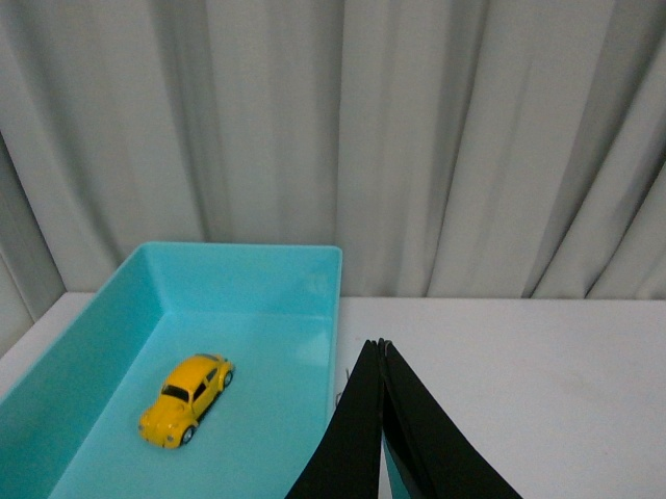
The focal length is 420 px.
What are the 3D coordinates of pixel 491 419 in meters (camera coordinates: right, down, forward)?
(0.159, 0.164, 0.414)

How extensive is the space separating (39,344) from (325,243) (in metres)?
0.368

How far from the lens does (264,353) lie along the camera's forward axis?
0.479 metres

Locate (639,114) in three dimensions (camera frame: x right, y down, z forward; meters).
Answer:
(0.308, -0.141, 0.413)

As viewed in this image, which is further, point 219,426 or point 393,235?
point 393,235

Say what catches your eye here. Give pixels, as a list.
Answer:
- turquoise bin (245, 272)

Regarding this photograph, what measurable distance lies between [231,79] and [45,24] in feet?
0.614

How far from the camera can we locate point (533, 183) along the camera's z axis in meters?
0.459

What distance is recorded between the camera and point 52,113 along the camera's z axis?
0.442m

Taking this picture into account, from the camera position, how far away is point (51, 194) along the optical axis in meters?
0.494

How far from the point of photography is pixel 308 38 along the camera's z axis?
392 millimetres

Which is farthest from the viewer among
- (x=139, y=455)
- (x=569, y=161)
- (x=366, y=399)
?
(x=569, y=161)

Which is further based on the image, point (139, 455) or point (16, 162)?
point (16, 162)

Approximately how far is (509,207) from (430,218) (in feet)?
0.297

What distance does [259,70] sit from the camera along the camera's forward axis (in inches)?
15.94

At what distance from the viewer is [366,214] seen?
0.497m

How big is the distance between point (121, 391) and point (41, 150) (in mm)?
281

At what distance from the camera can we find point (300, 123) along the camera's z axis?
0.438 m
